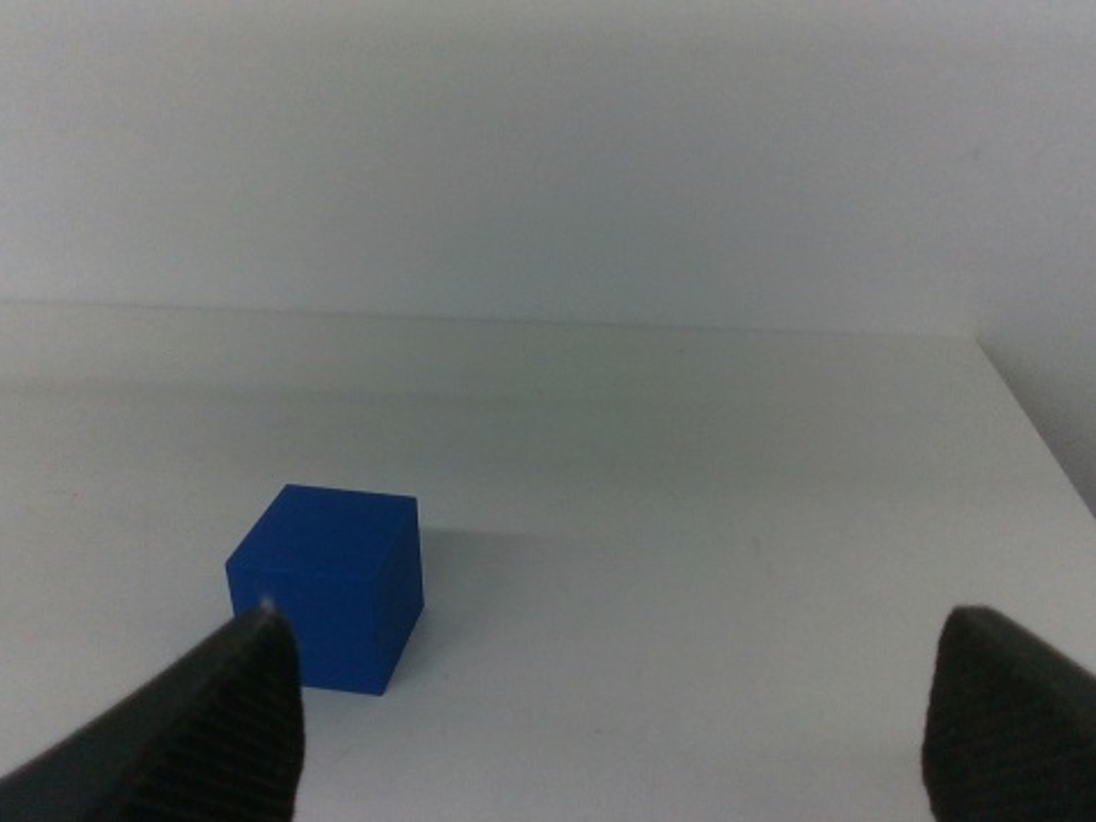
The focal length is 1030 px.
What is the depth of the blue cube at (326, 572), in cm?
36.1
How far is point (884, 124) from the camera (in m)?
0.576
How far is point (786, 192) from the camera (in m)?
0.598
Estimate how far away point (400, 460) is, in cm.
50.0
